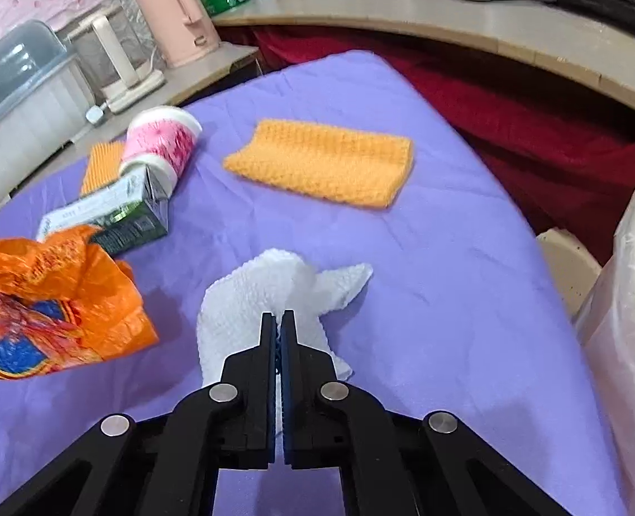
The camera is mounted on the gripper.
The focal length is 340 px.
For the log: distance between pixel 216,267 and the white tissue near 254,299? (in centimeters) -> Around 7.8 cm
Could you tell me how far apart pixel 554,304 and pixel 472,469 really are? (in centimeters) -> Around 13.6 cm
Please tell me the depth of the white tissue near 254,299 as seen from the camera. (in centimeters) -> Around 15.3 cm
